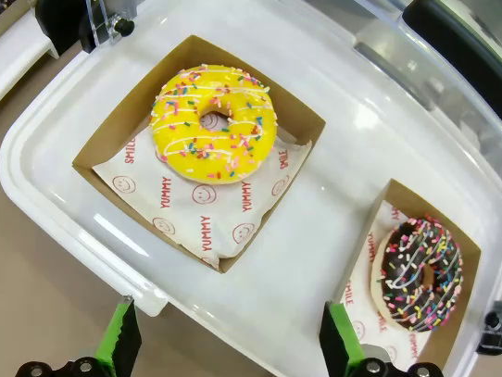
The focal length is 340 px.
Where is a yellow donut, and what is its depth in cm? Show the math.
Position in the image: (208, 157)
Opposite edges: (150, 116), (275, 132)
Size in pixels = sqrt((275 - 150)^2 + (132 - 116)^2) = 126 px
True size: about 9.1 cm
Distance = focal length * true size / size in pixels = 340 * 9.1 / 126 = 24.6 cm
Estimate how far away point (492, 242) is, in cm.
27.7
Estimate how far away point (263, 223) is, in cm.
22.3
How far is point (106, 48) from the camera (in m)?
0.244
